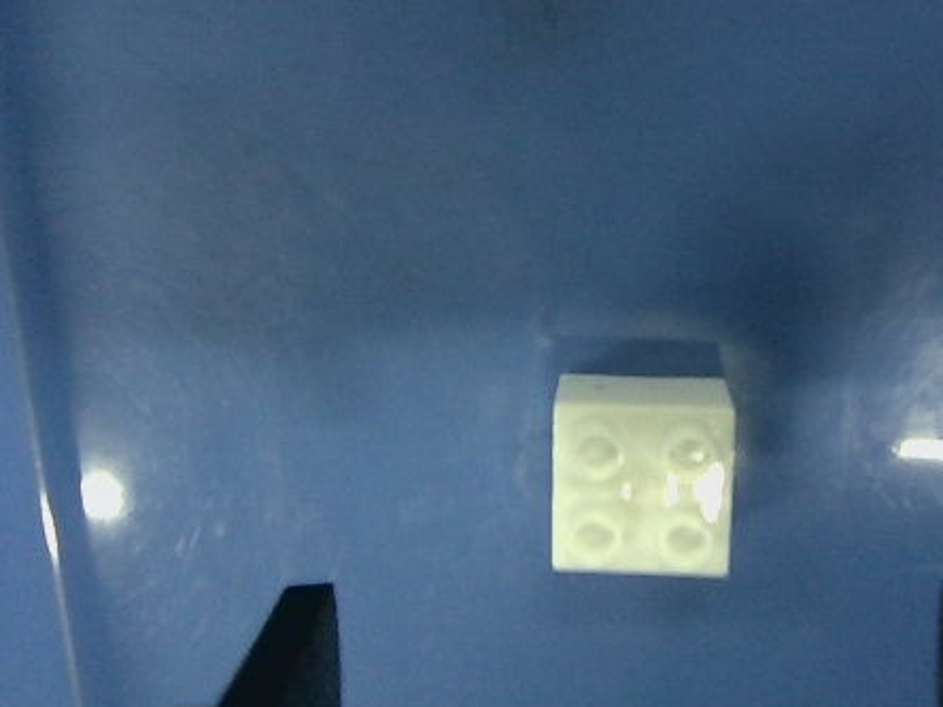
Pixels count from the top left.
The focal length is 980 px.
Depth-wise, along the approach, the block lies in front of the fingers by 0.032 m.
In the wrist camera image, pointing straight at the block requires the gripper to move up.
